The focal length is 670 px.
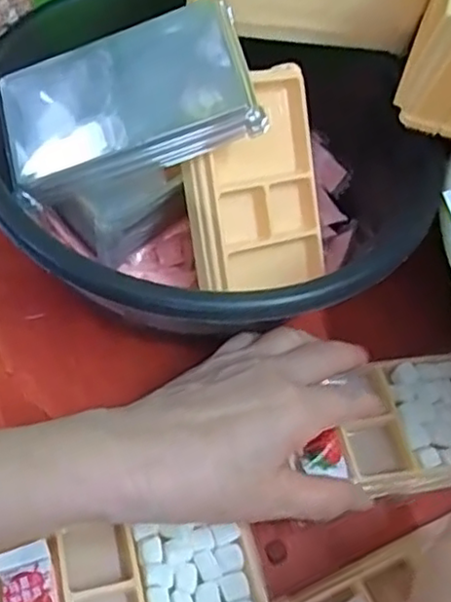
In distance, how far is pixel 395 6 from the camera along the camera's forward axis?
1.329ft

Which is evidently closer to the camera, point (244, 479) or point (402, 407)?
point (244, 479)

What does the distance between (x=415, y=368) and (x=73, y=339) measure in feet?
0.68

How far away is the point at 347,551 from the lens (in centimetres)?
36.3

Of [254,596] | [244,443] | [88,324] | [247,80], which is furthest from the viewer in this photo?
[88,324]

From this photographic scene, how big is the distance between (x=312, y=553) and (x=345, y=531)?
2.3cm

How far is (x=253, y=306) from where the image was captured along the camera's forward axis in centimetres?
31.6

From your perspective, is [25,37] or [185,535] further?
[25,37]

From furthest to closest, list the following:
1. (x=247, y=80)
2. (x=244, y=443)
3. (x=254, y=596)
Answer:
(x=247, y=80), (x=254, y=596), (x=244, y=443)

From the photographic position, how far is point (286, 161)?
0.40 meters

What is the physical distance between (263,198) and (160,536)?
0.626 feet

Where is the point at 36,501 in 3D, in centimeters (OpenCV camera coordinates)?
(-7.8, 8.2, 27.4)

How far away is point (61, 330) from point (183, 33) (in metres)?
0.19

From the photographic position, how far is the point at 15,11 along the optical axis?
1.299 ft

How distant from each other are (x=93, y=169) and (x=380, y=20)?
20.7 cm

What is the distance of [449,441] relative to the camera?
15.37 inches

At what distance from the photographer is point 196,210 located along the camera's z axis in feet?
1.21

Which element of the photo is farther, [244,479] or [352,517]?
[352,517]

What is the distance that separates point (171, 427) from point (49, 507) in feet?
0.20

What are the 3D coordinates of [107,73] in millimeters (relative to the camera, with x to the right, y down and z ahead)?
(-65, -126, 360)

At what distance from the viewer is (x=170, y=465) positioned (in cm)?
28.7

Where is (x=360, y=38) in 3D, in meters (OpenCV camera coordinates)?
(0.085, -0.166, 0.424)

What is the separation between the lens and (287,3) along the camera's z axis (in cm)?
39.9
